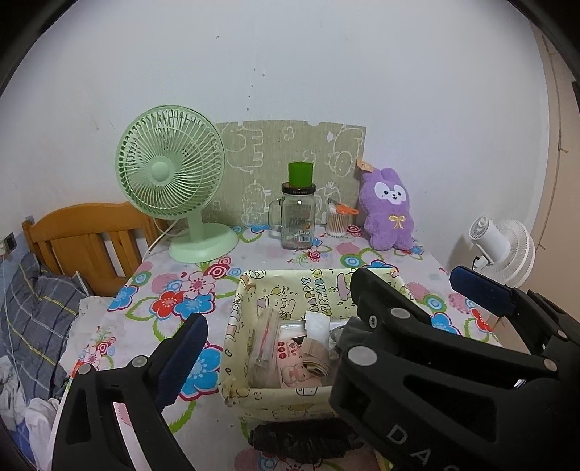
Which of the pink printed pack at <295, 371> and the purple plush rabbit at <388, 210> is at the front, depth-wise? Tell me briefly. The pink printed pack is nearer the lens.
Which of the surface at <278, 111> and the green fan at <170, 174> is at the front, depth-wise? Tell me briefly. The green fan at <170, 174> is nearer the lens.
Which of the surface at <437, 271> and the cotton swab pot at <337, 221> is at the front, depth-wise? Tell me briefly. The surface at <437, 271> is nearer the lens.
